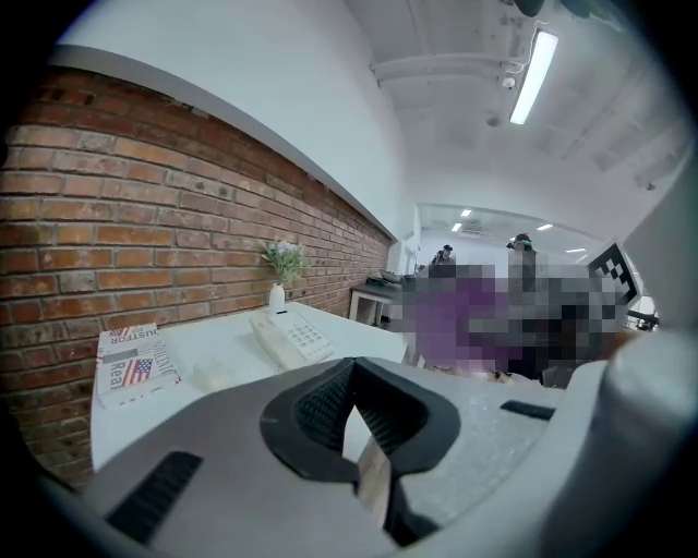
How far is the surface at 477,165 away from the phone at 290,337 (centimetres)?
315.5 centimetres

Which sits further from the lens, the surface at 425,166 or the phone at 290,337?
the surface at 425,166

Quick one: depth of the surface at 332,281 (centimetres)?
121.5 centimetres

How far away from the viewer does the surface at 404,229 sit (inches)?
102.1 inches

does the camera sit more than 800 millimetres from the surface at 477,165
yes

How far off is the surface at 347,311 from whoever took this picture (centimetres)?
154.9 centimetres

